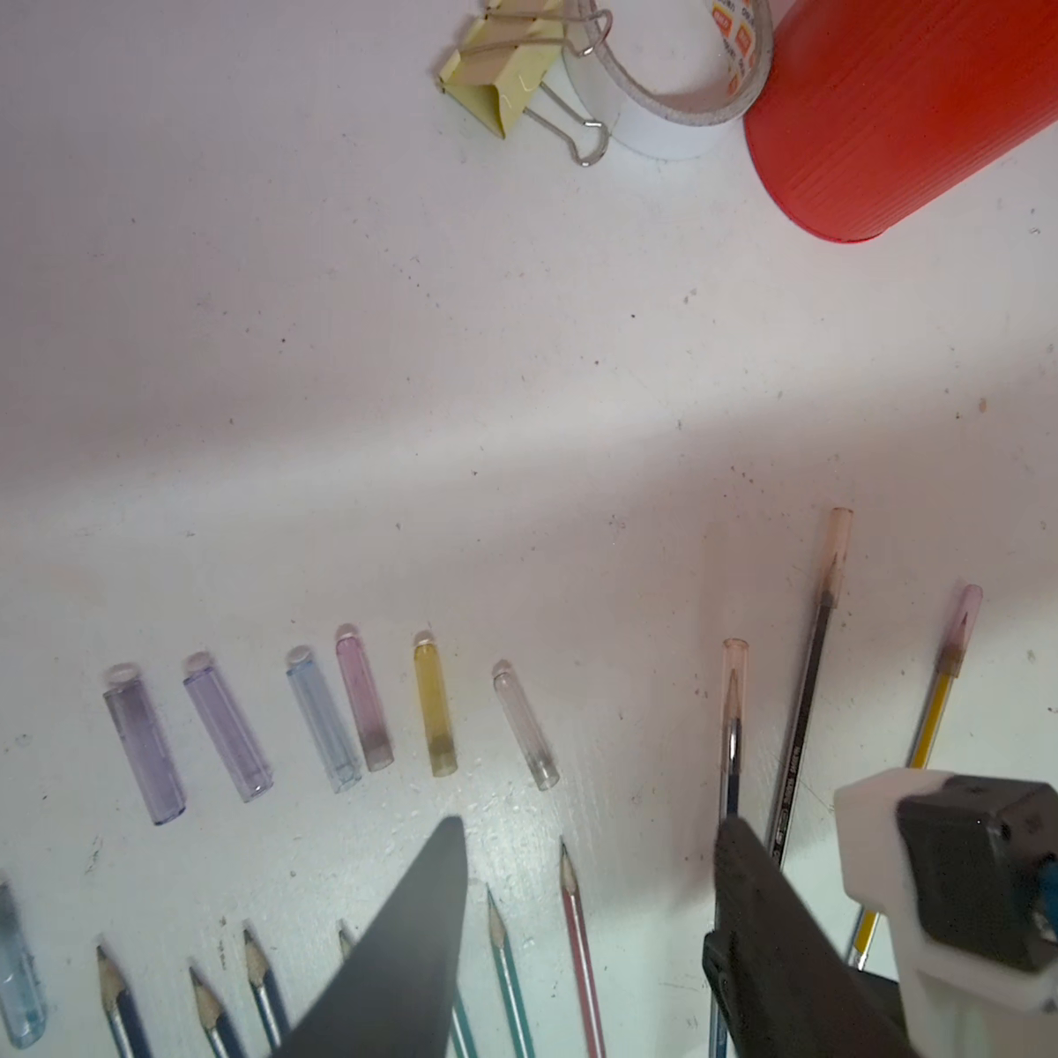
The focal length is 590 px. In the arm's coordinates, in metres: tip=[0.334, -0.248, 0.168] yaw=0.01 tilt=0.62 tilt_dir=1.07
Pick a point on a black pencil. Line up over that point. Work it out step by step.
Black pencil: at (801, 716)
Spot straight below the gripper: (467, 676)
Error right in the image ~ 0.157 m
Error up in the image ~ -0.027 m
Image right, in the arm's axes = (cos(yaw), sin(yaw)) = (cos(0.01), sin(0.01)) = (1.000, 0.010)
Image up, in the arm's axes = (-sin(yaw), cos(yaw)) = (-0.010, 1.000)
Move = error right * image right + error up * image up = 0.157 * (1.000, 0.010) + (-0.027) * (-0.010, 1.000) = (0.157, -0.025) m
Target = tip + move = (0.334, -0.248) + (0.157, -0.025) = (0.491, -0.273) m
Length of the move = sqrt(0.157**2 + (-0.025)**2) = 0.159 m
Already lined up (within 0.02 m)? 0.159 >= 0.02, so no
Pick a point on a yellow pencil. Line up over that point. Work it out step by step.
Yellow pencil: at (933, 725)
Spot straight below the gripper: (467, 676)
Error right in the image ~ 0.241 m
Error up in the image ~ -0.038 m
Image right, in the arm's axes = (cos(yaw), sin(yaw)) = (cos(0.01), sin(0.01)) = (1.000, 0.010)
Image up, in the arm's axes = (-sin(yaw), cos(yaw)) = (-0.010, 1.000)
Move = error right * image right + error up * image up = 0.241 * (1.000, 0.010) + (-0.038) * (-0.010, 1.000) = (0.241, -0.036) m
Target = tip + move = (0.334, -0.248) + (0.241, -0.036) = (0.575, -0.284) m
Length of the move = sqrt(0.241**2 + (-0.036)**2) = 0.244 m
Already lined up (within 0.02 m)? 0.244 >= 0.02, so no
